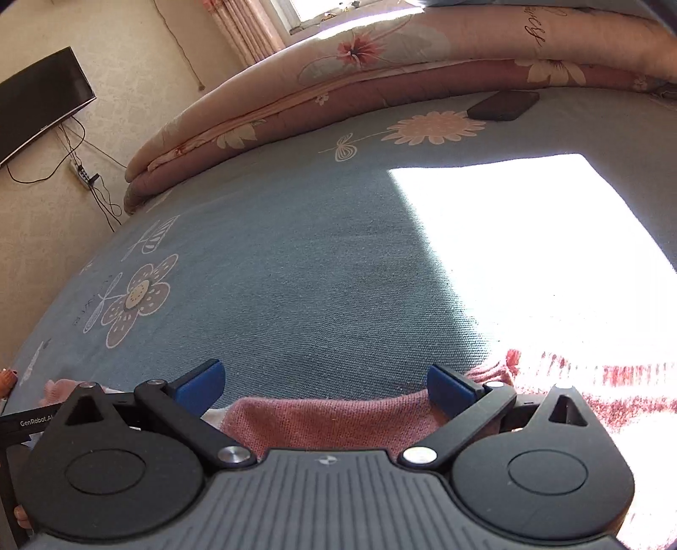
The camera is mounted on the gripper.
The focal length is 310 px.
The spot at x=563, y=211 is less than 400 mm from camera, true?

yes

The spot at x=176, y=148: how much farther than the spot at x=208, y=333? In millimetres, please. Leave out the unit.

576

Camera distance of the spot at x=518, y=323? In millimetres, please. Leave out the unit.

146

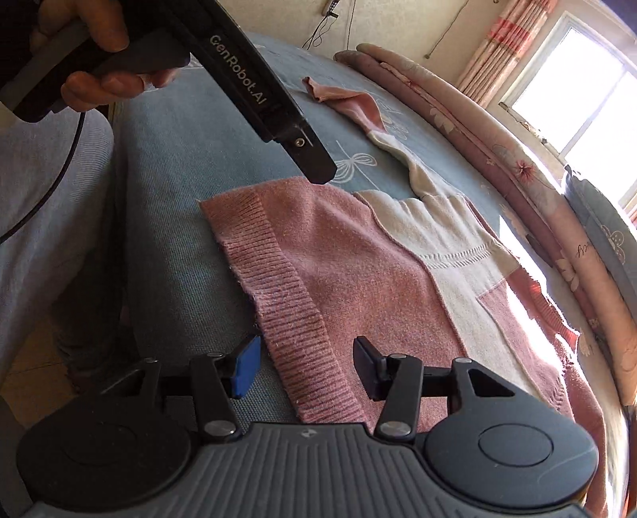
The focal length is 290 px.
The spot at x=405, y=142 is less than 300 mm from camera, true?

no

Camera distance of the spot at x=508, y=242? In millimetres, please. Leave out the unit.

533

